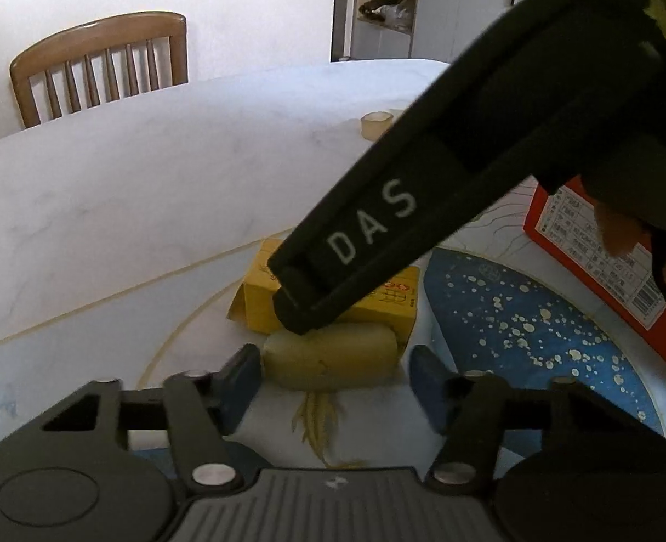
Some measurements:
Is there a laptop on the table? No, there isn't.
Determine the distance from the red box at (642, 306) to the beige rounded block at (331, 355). 18.5 centimetres
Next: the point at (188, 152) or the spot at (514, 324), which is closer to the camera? the spot at (514, 324)
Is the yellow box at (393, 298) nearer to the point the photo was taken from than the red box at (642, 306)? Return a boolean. true
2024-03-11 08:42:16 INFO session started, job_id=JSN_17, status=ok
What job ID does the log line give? The log line gives the job ID JSN_17.
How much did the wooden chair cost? Can't tell from the photo.
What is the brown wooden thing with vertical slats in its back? It is a chair.
